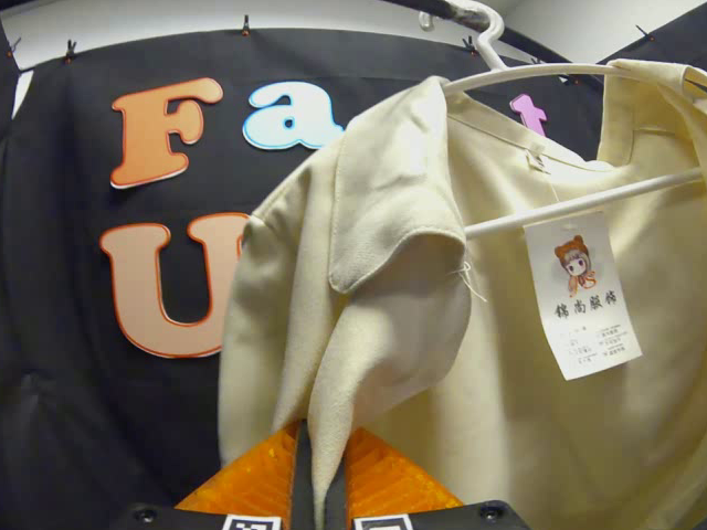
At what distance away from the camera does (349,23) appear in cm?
124.0

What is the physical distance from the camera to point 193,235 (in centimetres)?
65.1

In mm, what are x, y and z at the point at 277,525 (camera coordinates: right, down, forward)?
(-16, 72, 62)

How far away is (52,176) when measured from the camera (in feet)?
1.909

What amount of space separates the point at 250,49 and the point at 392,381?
0.973 m

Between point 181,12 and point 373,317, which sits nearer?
point 373,317

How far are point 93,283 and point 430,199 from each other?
29.49 inches

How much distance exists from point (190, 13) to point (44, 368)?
147.3cm

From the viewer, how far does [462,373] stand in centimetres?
16.8

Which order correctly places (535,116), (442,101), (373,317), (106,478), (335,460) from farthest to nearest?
1. (535,116)
2. (106,478)
3. (442,101)
4. (373,317)
5. (335,460)

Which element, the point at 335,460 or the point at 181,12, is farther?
the point at 181,12

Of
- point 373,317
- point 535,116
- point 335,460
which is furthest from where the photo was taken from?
point 535,116

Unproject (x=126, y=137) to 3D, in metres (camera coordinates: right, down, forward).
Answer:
(-0.514, -0.334, 0.639)

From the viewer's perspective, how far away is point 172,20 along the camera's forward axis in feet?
3.022

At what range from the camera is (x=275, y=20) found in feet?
3.627

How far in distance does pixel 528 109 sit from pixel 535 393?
3.418 ft

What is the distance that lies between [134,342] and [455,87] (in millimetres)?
731

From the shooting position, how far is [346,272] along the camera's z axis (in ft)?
0.442

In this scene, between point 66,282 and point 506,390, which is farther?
point 66,282

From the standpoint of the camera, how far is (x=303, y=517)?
71mm

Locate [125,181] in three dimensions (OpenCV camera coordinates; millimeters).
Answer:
(-491, -206, 632)

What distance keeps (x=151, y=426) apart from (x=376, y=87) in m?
1.064

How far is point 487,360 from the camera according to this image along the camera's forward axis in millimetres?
175
